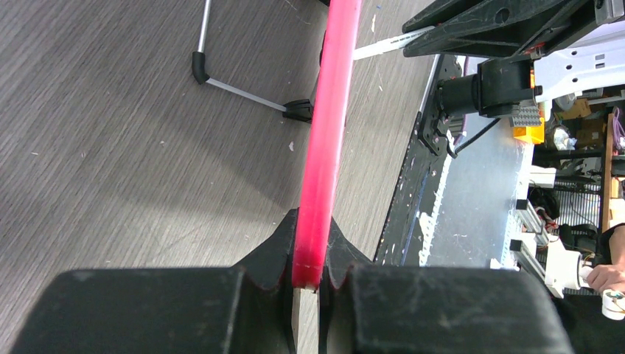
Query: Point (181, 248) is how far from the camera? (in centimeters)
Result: 26.3 centimeters.
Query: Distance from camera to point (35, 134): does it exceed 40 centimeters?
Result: No.
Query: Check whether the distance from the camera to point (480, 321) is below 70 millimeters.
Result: Yes.
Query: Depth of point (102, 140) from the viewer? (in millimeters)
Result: 227 millimeters.
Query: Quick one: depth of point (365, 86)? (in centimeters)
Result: 42.6 centimeters.
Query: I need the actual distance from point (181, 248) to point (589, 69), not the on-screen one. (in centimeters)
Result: 51.2 centimeters.
